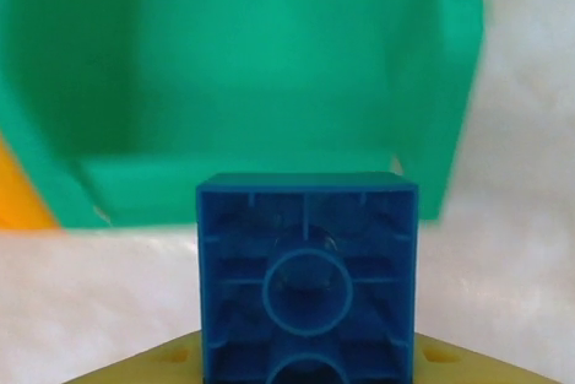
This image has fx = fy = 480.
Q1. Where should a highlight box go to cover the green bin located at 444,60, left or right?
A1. right

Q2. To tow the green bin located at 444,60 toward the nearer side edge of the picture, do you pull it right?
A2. yes

